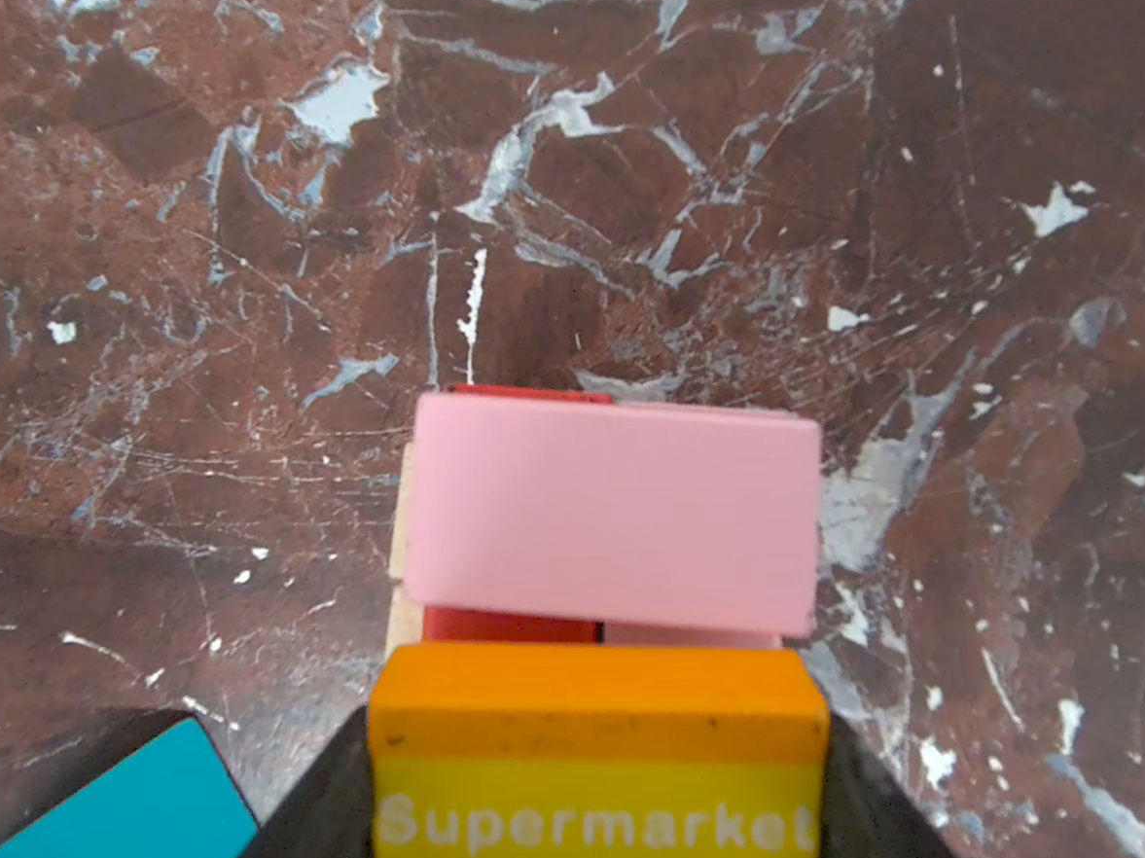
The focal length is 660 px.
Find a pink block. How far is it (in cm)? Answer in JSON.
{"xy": [582, 511], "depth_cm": 9.7}
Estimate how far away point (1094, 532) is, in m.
0.137
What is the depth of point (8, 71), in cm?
15.1
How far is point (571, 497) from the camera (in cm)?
9.7
